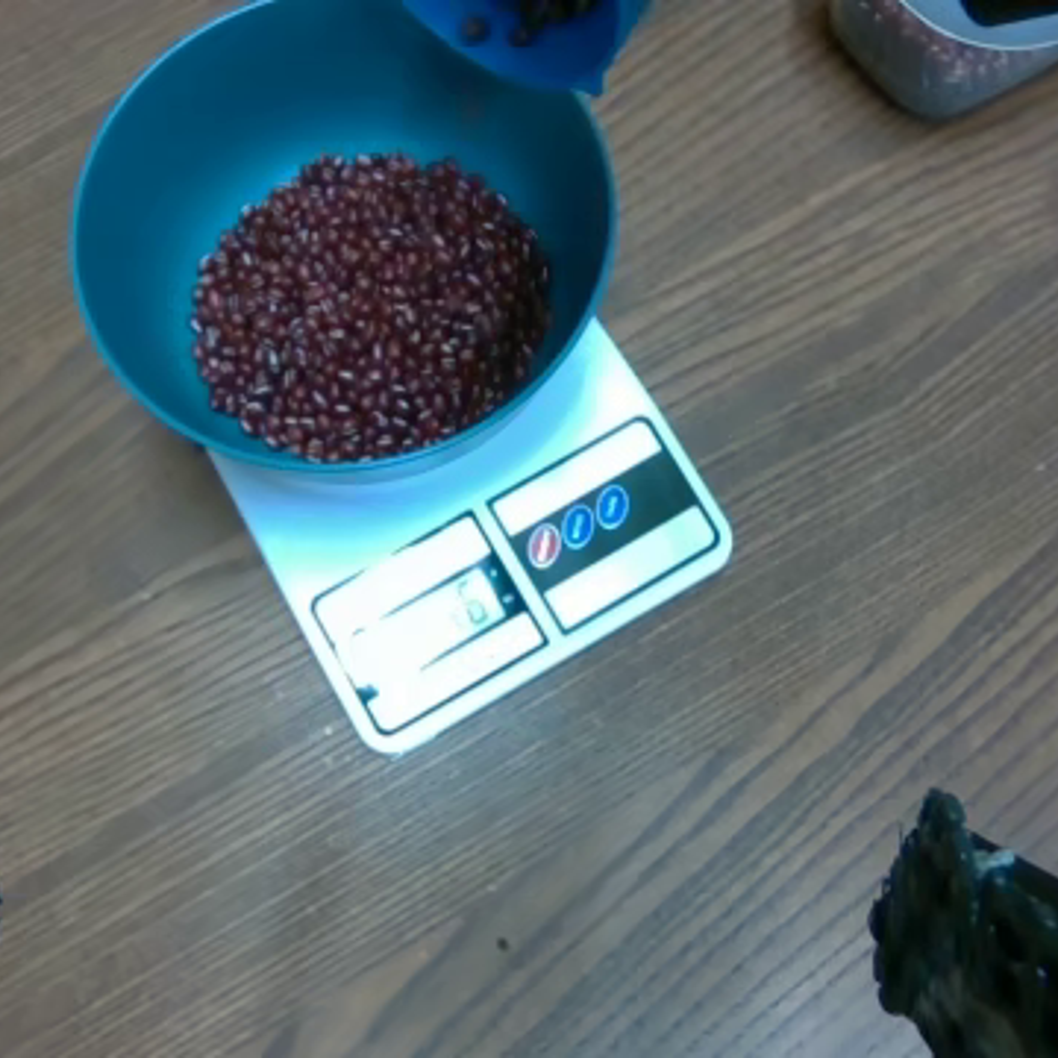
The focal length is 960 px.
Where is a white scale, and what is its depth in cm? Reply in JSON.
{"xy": [459, 571], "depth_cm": 34.3}
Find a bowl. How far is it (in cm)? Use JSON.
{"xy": [310, 77], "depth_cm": 33.4}
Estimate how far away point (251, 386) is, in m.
0.33
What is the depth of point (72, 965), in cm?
33.2
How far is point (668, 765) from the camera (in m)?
0.34
